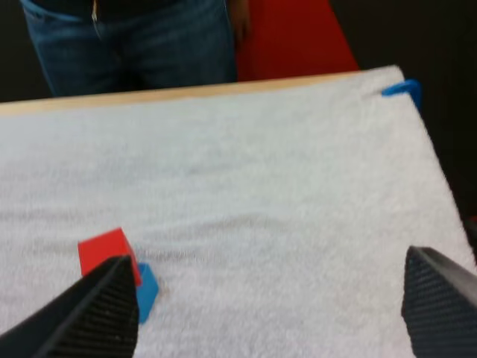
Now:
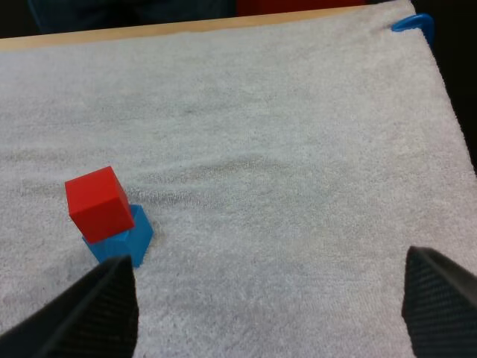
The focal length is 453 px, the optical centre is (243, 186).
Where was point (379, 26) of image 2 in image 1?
[370, 92]
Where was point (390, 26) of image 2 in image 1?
[380, 92]
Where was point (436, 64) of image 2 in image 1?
[424, 126]
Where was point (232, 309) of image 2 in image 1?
out of view
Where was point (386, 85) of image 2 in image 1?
[377, 147]
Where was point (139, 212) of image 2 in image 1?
[146, 270]
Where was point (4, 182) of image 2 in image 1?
[17, 240]
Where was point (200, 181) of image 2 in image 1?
[204, 238]
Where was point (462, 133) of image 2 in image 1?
[450, 192]
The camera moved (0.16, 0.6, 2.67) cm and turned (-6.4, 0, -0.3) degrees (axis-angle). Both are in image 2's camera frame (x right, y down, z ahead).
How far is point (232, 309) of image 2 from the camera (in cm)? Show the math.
Same point in image 1: out of view, so can't triangulate
Depth ≈ 35.3 cm
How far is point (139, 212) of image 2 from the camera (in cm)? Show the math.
Same point in image 1: (146, 270)
Lens distortion: small
With the camera's turn undone = (146, 270) rotated by (6.4, 0, 0.3) degrees = (147, 218)
Parallax in x = 147 - 139 = 8 px, too small to triangulate
Depth ≈ 39.0 cm
